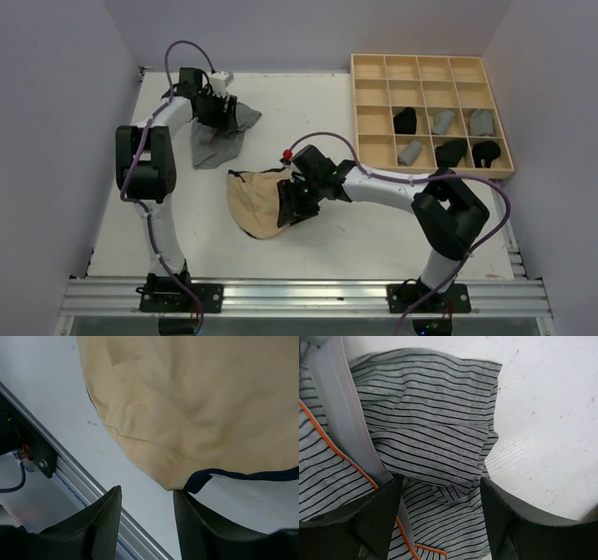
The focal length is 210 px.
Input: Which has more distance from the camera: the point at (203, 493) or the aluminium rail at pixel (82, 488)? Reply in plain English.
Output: From the camera's viewpoint, the farther of the aluminium rail at pixel (82, 488) and the point at (203, 493) is the aluminium rail at pixel (82, 488).
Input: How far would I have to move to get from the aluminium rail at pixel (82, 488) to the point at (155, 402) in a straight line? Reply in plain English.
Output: In the real scene, the aluminium rail at pixel (82, 488) and the point at (155, 402) are separated by 19.9 centimetres, point to point.
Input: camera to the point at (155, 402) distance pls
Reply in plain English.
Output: Looking through the camera, the point at (155, 402) is about 16.9 centimetres away.
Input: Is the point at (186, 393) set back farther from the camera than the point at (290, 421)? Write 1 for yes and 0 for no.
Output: 1
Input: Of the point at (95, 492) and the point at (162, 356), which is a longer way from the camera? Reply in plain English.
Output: Checking the point at (95, 492) against the point at (162, 356), the farther from the camera turns out to be the point at (95, 492).
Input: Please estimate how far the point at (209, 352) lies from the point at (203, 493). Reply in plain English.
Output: In the real scene, the point at (209, 352) and the point at (203, 493) are separated by 11.5 centimetres, point to point.
